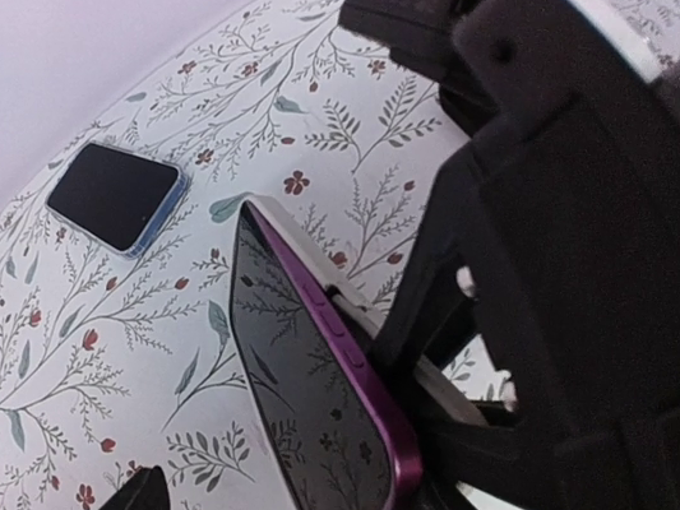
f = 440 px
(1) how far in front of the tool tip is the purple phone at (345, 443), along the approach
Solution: 0.4in
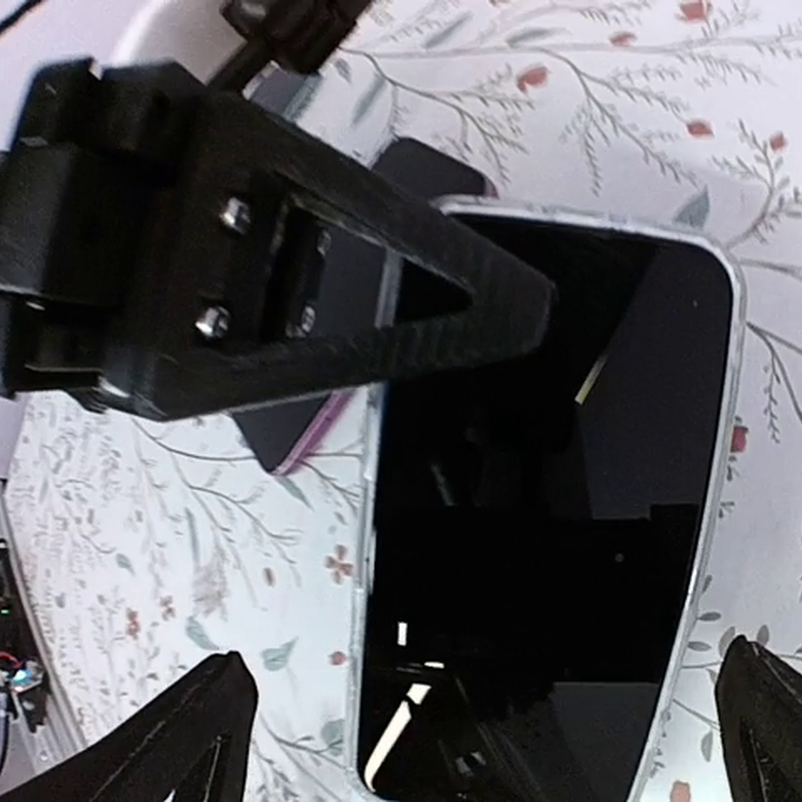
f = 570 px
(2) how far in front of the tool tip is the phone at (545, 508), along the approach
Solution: 1.2in
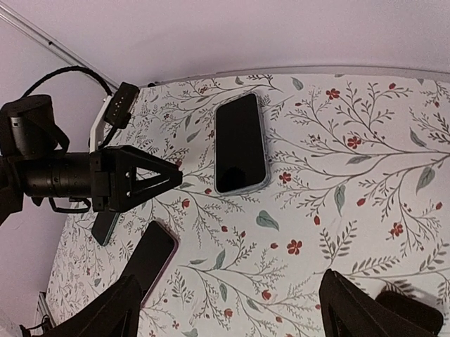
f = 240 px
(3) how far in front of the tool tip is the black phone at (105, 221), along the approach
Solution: 11.1in
